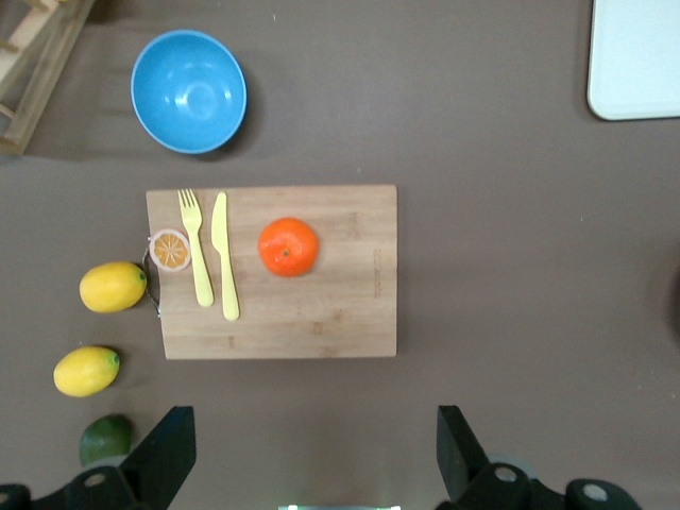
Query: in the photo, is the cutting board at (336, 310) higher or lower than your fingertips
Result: Higher.
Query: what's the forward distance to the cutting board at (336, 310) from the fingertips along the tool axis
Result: ~40.1cm.
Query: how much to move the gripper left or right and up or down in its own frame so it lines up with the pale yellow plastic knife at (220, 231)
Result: Left by 15.3cm, up by 6.6cm.
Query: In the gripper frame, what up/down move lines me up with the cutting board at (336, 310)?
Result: Down by 4.3cm.
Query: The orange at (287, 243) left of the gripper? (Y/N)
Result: Y.
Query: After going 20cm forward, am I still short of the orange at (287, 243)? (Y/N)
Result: Y.
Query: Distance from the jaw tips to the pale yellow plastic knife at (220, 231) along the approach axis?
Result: ~38.7cm.
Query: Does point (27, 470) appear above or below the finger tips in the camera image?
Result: Below.
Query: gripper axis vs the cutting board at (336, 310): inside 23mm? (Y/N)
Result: N.
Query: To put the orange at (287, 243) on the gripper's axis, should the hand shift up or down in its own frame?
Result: Up.
